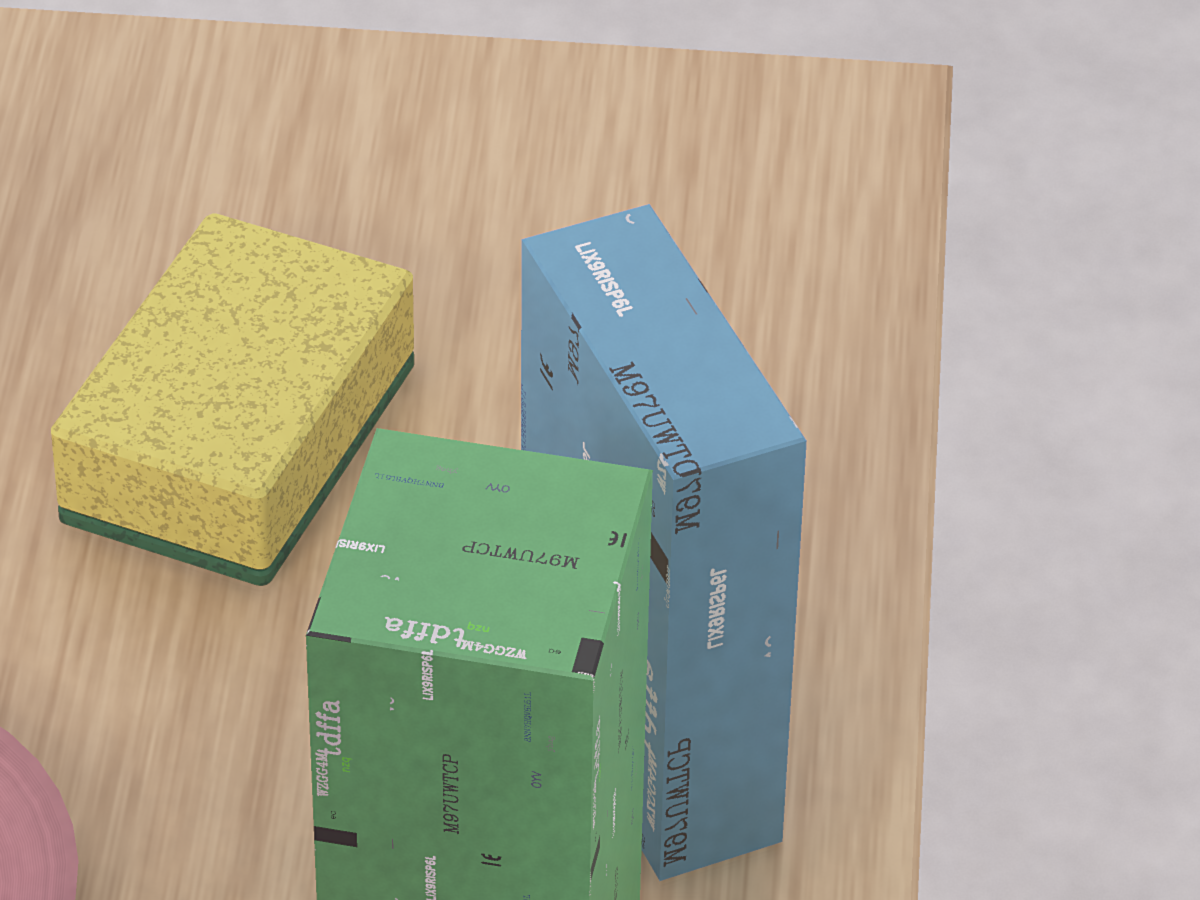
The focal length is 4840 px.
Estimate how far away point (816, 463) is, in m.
1.453
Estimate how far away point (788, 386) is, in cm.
147.7
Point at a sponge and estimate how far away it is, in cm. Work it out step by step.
Location: (234, 399)
Edge pixels: (134, 545), (330, 248)
Size in pixels = sqrt((330 - 134)^2 + (545 - 248)^2) = 356 px
Actual size ≈ 11.2 cm
Depth = focal length * actual size / size in pixels = 4840 * 11.2 / 356 = 152.3 cm
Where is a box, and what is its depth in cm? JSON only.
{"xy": [714, 515], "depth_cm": 124.0}
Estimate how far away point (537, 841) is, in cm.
117.8
